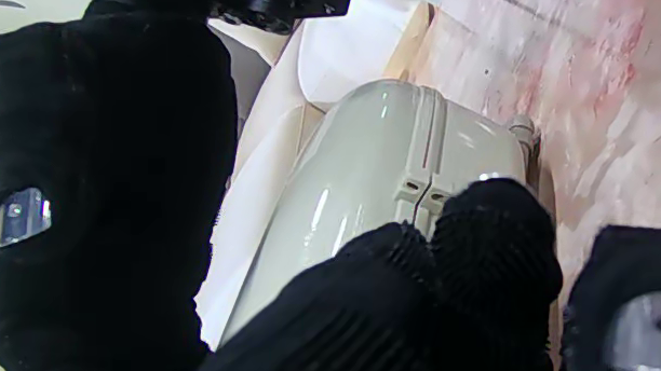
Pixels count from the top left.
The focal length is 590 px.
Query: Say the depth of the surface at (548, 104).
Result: 12.1 inches
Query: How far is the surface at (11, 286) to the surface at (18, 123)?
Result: 2.0 inches
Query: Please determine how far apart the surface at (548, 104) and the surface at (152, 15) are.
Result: 7.7 inches
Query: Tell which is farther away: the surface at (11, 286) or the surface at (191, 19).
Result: the surface at (191, 19)
